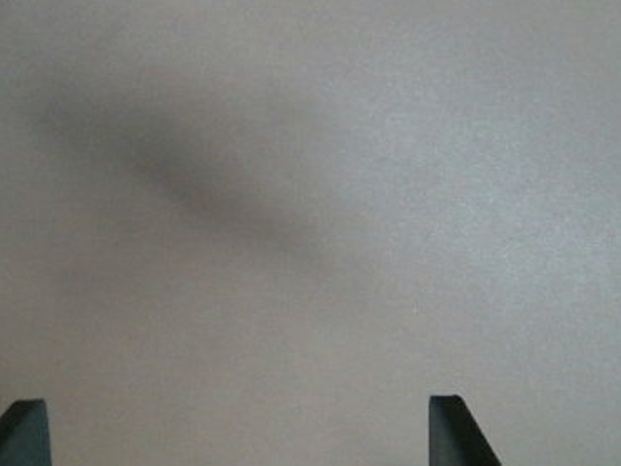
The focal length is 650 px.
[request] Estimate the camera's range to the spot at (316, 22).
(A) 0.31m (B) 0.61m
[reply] (A) 0.31m
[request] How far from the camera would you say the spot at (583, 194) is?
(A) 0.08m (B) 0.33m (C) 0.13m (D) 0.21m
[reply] (B) 0.33m
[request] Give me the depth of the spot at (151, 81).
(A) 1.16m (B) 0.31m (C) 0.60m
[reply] (B) 0.31m
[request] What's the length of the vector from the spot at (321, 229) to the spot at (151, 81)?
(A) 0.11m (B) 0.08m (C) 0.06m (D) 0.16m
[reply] (A) 0.11m
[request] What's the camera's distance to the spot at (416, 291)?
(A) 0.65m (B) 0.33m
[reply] (B) 0.33m
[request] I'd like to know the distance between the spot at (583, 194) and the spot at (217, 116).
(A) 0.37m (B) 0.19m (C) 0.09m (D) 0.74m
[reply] (B) 0.19m
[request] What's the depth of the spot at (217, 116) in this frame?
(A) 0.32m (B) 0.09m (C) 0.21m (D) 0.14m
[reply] (A) 0.32m
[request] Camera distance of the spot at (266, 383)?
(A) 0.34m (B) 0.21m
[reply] (A) 0.34m
